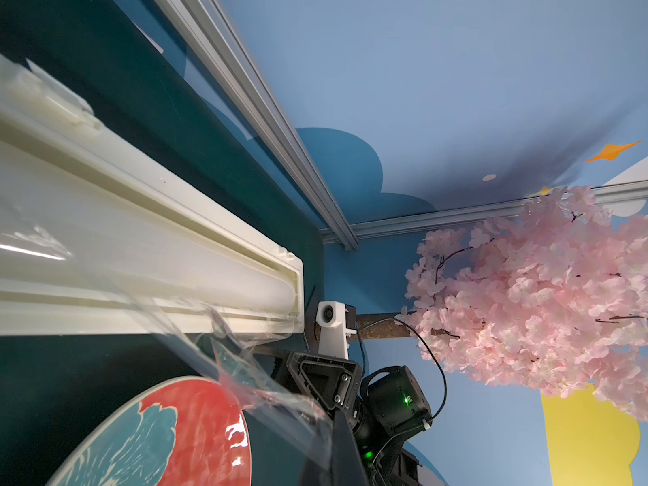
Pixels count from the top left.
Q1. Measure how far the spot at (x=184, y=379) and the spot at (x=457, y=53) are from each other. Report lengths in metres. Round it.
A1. 0.40 m

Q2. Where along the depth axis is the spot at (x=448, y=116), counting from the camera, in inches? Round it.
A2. 15 in

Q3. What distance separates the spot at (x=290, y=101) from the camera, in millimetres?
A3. 355 mm

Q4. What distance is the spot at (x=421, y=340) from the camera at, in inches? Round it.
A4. 19 in

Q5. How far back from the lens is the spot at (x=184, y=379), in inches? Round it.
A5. 9 in

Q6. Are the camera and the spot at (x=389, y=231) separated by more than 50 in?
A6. no

